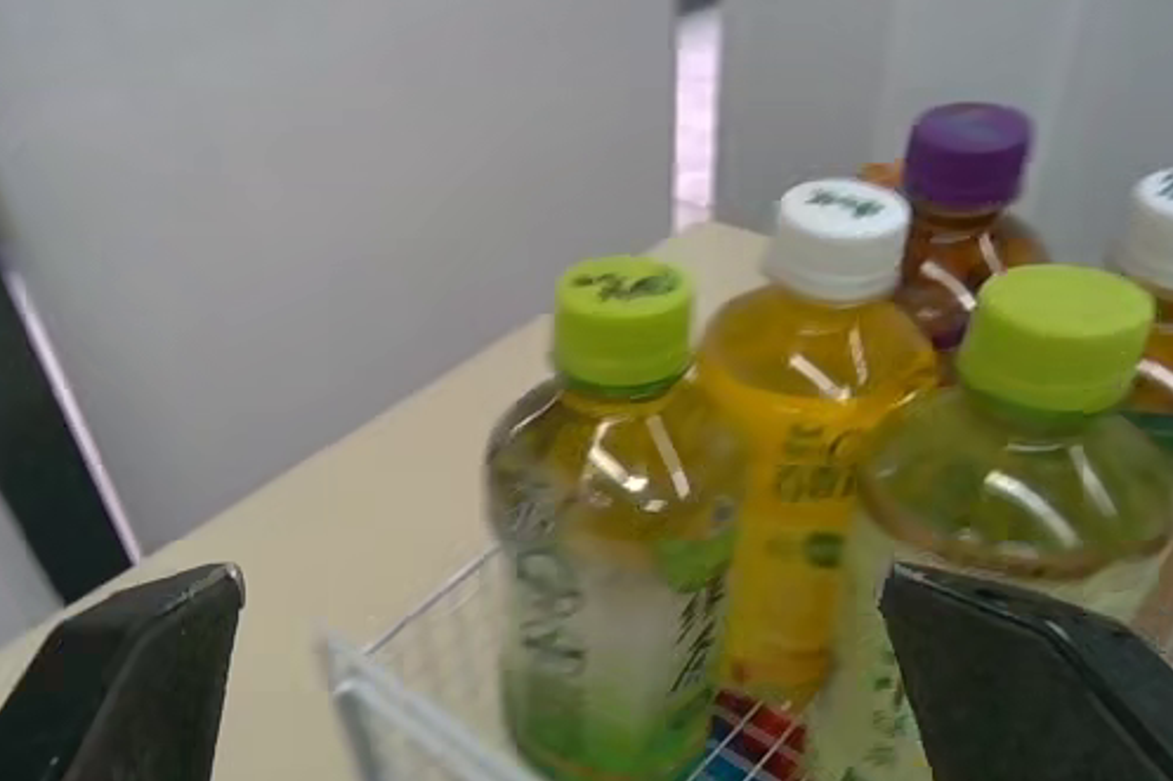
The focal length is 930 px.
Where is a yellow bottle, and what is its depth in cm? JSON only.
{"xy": [813, 355], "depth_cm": 22.6}
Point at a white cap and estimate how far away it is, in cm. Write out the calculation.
Position in the image: (839, 237)
Opposite edges: (776, 224), (900, 255)
Apparent size = √((900 - 776)² + (255 - 224)²) = 128 px
Actual size ≈ 2.9 cm
Distance from the camera = focal length × actual size / apparent size = 930 × 2.9 / 128 = 21.1 cm
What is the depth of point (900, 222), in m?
0.21
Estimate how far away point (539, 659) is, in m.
0.24
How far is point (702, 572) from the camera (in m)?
0.22
